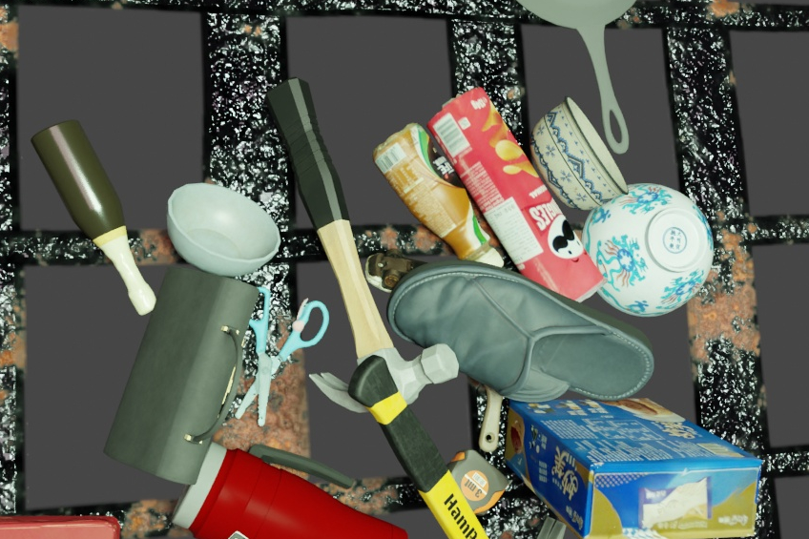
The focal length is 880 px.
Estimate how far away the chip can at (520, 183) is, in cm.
87.5
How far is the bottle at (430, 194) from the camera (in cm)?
86.3
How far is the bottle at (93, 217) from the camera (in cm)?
79.8
